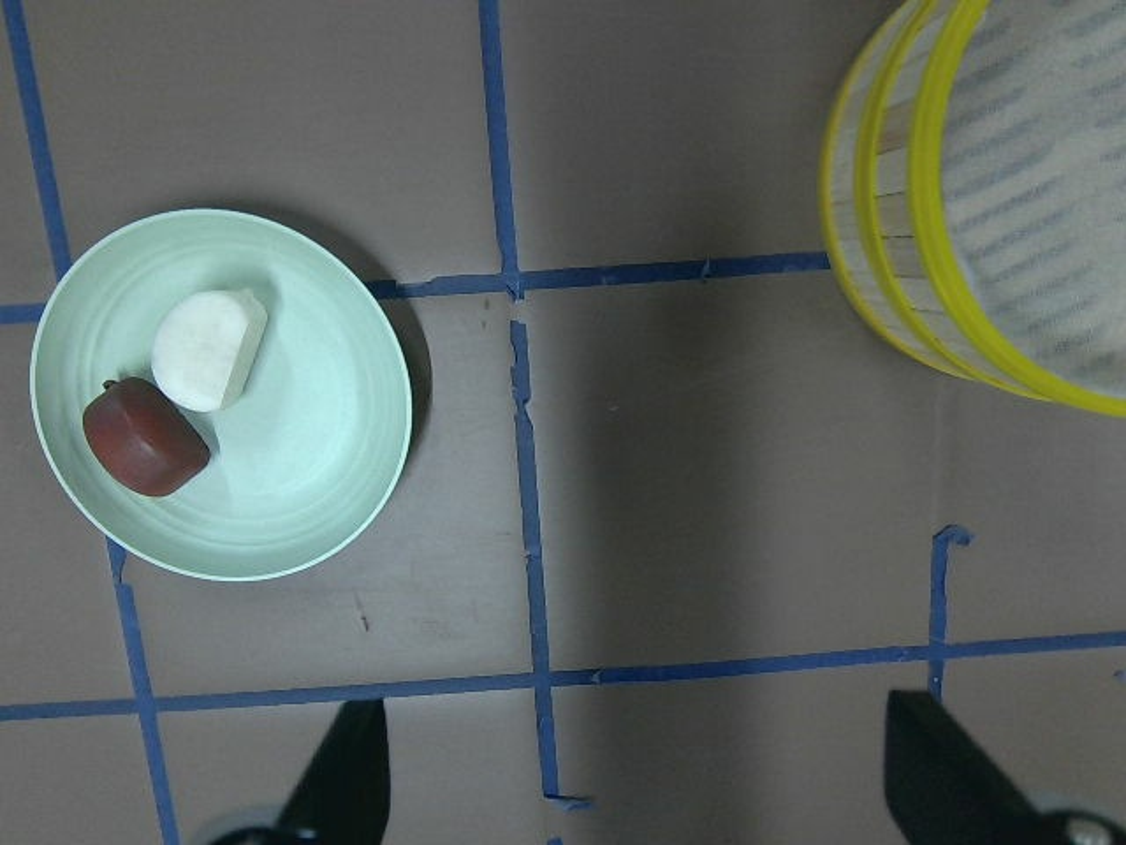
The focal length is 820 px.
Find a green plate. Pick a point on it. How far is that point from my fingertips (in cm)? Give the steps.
Where the fingertips would meet: pixel (631, 718), depth ≈ 16.0 cm
Green plate: pixel (303, 470), depth ≈ 46.4 cm
Ahead = object depth − fingertip depth = 46.4 − 16.0 = 30.4 cm
Right of the fingertips ≈ -16.3 cm
Down from the fingertips ≈ -3.2 cm
Straight-line distance = √(ahead² + right² + down²) = √(30.4² + (-16.3)² + (-3.2)²) = 34.6 cm
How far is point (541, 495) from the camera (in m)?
0.47
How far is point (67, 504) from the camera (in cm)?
47.2
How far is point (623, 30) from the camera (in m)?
0.42
